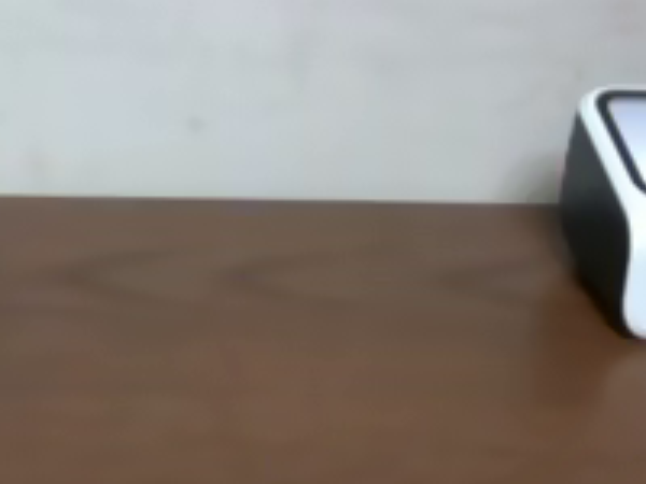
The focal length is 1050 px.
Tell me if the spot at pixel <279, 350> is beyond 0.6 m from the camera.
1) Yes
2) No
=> 2)
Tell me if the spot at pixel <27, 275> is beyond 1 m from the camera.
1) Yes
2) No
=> 2)
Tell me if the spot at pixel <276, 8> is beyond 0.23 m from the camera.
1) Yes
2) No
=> 1)
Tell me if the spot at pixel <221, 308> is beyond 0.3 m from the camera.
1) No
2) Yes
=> 2)
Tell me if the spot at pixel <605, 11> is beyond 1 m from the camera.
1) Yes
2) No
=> 2)
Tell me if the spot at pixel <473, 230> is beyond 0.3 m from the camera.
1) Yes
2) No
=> 1)
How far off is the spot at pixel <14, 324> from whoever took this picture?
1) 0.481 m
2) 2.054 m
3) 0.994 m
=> 1)
